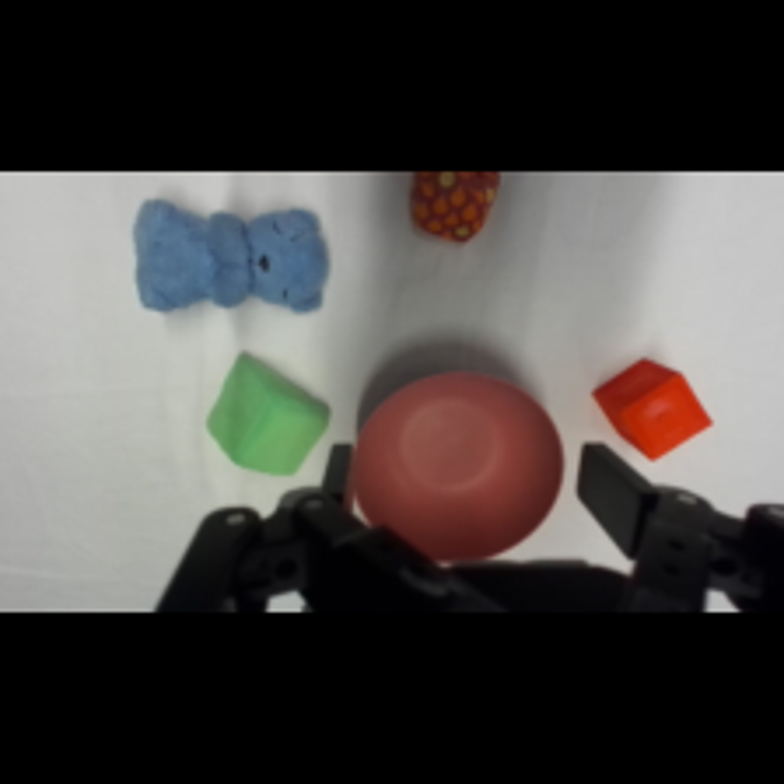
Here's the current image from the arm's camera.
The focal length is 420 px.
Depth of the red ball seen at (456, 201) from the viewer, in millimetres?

Along the camera's viewing axis, the red ball seen at (456, 201) is 302 mm out.

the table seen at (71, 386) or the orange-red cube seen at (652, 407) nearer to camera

In this photo, of the table seen at (71, 386) and the orange-red cube seen at (652, 407), the one closer to the camera is the orange-red cube.

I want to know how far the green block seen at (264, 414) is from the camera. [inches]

The green block seen at (264, 414) lies at roughly 14.0 in from the camera.

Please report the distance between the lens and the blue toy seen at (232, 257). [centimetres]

The camera is separated from the blue toy seen at (232, 257) by 30.9 cm.

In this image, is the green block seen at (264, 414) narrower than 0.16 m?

Yes.

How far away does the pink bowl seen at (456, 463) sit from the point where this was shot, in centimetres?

The pink bowl seen at (456, 463) sits 40.9 cm from the camera.

